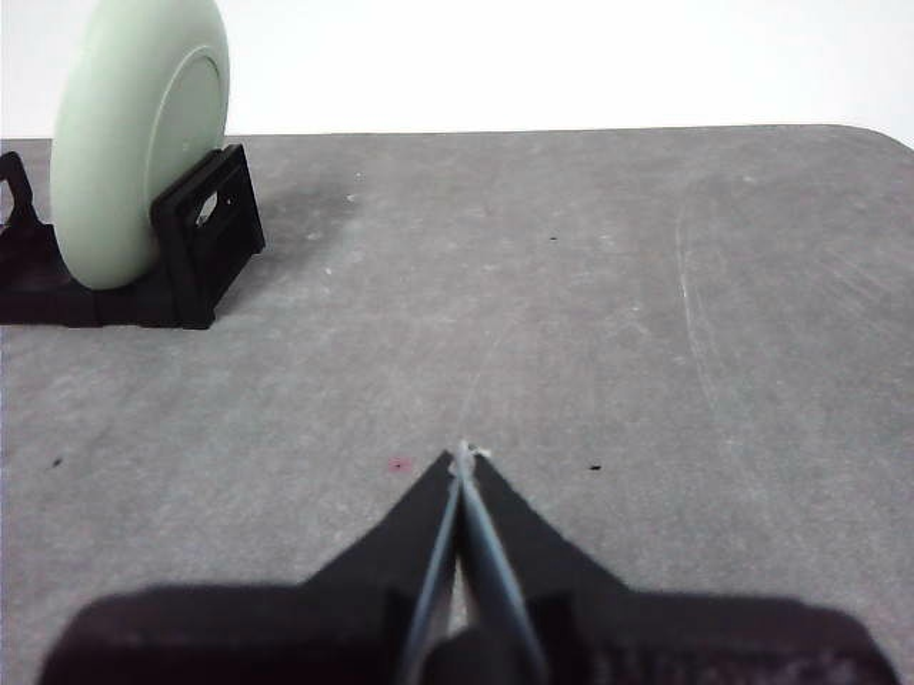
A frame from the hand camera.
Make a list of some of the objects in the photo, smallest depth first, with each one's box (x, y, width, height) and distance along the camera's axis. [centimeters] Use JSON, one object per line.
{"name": "light green plate", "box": [50, 0, 180, 290], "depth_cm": 32.0}
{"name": "black plastic dish rack", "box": [0, 146, 266, 184], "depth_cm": 40.4}

